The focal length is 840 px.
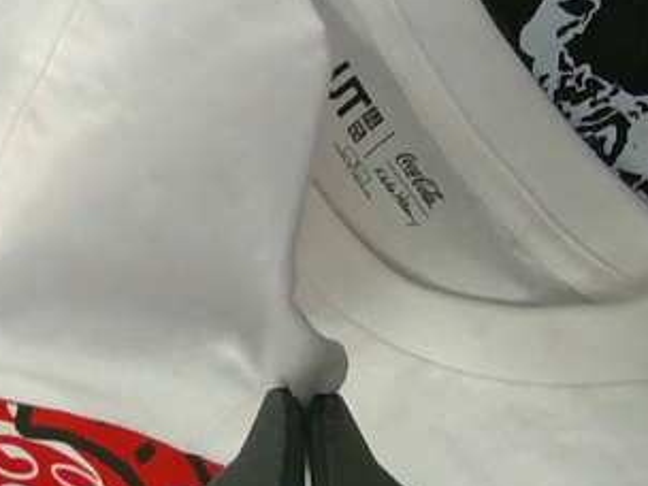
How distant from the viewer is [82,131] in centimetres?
26.4

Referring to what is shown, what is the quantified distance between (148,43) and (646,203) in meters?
0.14

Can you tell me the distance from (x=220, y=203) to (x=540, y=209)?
0.09 m

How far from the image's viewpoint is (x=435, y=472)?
0.25 meters

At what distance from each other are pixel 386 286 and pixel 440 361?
2.6 centimetres

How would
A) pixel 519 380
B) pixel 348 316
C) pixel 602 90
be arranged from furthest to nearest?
pixel 348 316, pixel 519 380, pixel 602 90

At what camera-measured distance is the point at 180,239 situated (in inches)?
9.55

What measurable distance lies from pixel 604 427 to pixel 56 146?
187 mm

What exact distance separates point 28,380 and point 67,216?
62 millimetres

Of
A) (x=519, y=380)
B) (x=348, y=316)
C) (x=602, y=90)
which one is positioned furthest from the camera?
(x=348, y=316)

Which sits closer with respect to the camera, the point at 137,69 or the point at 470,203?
the point at 470,203

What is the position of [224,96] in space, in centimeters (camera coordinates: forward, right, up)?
(23.7, -2.8, 4.1)

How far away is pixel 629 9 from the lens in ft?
0.65

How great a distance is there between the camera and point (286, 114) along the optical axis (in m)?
0.23

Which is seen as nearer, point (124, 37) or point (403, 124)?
point (403, 124)

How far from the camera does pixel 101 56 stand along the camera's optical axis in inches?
10.13

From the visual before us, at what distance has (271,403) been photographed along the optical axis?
0.14 metres

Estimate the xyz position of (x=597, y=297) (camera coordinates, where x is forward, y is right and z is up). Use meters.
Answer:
(0.211, 0.069, -0.014)

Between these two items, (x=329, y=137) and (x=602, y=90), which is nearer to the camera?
(x=602, y=90)

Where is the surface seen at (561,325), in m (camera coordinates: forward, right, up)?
(0.219, 0.062, -0.022)

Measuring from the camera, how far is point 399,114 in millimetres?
224

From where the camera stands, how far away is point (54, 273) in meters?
0.27

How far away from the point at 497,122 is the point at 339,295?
0.07m
